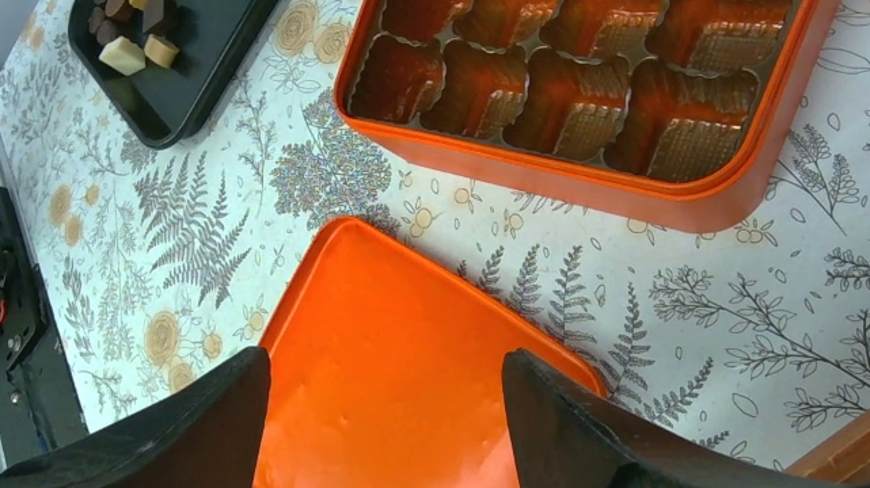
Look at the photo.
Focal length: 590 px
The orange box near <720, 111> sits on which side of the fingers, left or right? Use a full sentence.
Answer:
In this image, the orange box near <720, 111> sits on the gripper's right.
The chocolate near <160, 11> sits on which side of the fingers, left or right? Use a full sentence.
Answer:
In this image, the chocolate near <160, 11> sits on the gripper's left.
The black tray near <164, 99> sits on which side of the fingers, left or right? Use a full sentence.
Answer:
In this image, the black tray near <164, 99> sits on the gripper's left.
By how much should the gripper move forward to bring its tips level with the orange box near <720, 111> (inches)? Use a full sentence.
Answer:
Counting only the direction the gripper points, the orange box near <720, 111> is ahead of the jaw tips by 4.7 inches.
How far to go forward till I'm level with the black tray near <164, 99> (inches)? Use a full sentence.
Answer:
Along the gripper's pointing direction, the black tray near <164, 99> lies ahead of the fingertips by 13.2 inches.
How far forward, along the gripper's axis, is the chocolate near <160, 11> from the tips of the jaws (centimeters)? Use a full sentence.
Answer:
Looking down the gripper's axis, the fingertips are behind the chocolate near <160, 11> by 37.9 centimeters.
